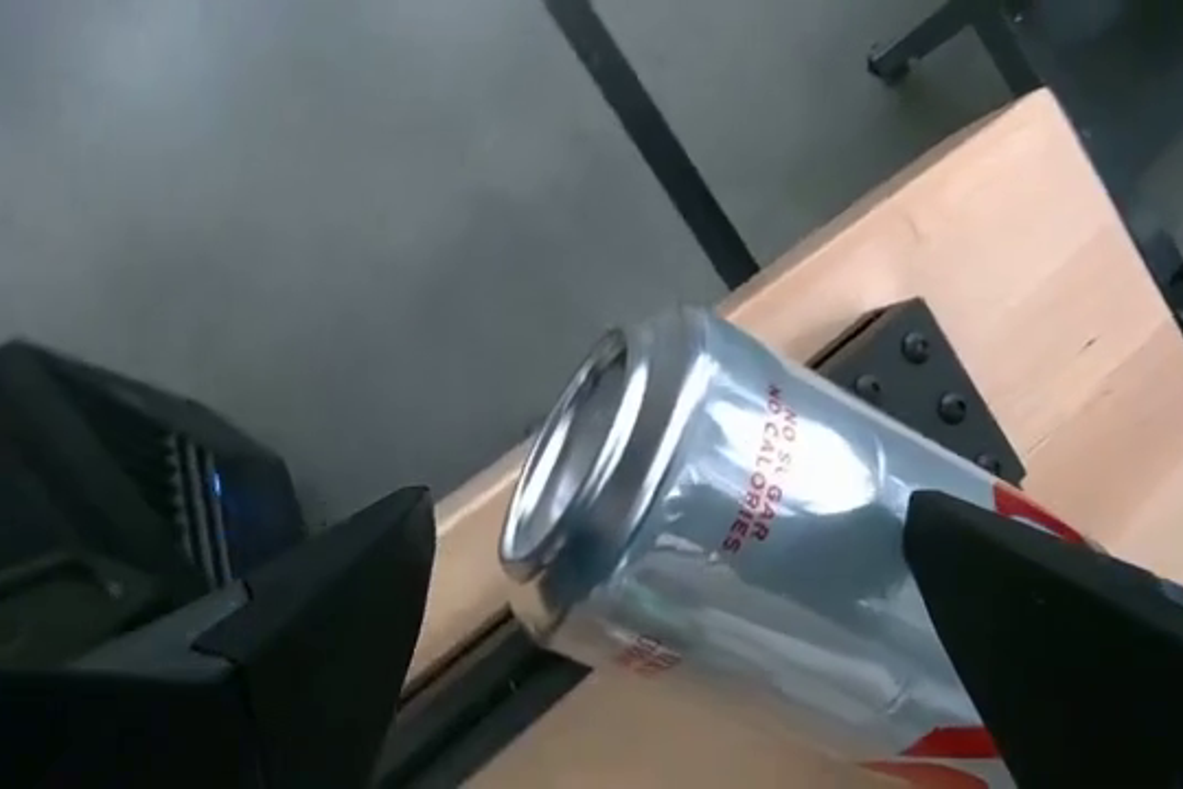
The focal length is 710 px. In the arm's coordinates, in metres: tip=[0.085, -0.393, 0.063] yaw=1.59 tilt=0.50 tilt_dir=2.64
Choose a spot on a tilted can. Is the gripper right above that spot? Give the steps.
Tilted can: at (750, 538)
Spot straight below the gripper: (689, 513)
Error right in the image ≈ 0.006 m
Error up in the image ≈ -0.002 m
Image right, in the arm's axes = (cos(yaw), sin(yaw)) = (cos(1.59), sin(1.59)) = (-0.019, 1.000)
Image up, in the arm's axes = (-sin(yaw), cos(yaw)) = (-1.000, -0.019)
Move = error right × image right + error up × image up = 0.006 × (-0.019, 1.000) + (-0.002) × (-1.000, -0.019) = (0.002, 0.006) m
Target = tip + move = (0.085, -0.393) + (0.002, 0.006) = (0.087, -0.387) m
Length of the move = √(0.002² + 0.006²) = 0.006 m
Lined up (within 0.02 m)? 0.006 < 0.02, so yes
